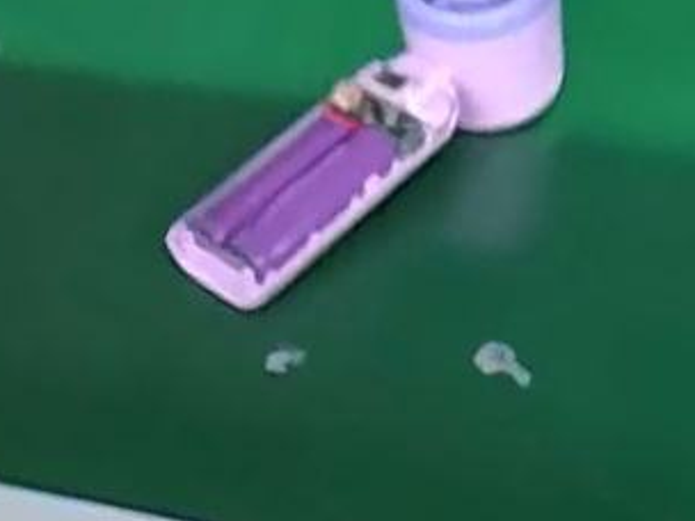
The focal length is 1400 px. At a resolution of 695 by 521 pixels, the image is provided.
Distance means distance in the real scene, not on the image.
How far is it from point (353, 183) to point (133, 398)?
0.487ft

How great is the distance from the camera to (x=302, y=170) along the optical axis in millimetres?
457

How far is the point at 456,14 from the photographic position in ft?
1.558

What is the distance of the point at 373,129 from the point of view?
1.535 feet

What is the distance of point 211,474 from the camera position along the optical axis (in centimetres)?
53.4

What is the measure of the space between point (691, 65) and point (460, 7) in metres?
0.230

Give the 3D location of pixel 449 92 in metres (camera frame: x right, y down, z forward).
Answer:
(0.035, -0.058, 0.482)

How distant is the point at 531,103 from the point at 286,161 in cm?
9.5

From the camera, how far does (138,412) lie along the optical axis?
0.547 meters

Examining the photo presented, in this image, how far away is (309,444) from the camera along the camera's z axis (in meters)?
0.529

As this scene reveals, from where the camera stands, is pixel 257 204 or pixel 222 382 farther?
pixel 222 382

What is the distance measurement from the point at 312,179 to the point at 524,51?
3.64 inches

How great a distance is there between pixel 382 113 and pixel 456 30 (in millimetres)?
37

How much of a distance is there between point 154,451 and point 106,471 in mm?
20

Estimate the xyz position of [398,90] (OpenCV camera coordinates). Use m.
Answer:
(0.017, -0.058, 0.473)

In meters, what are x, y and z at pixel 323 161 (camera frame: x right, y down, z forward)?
(-0.008, -0.033, 0.460)

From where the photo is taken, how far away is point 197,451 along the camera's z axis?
53.8cm

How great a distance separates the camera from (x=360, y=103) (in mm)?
478

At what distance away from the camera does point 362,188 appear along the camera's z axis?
1.501ft
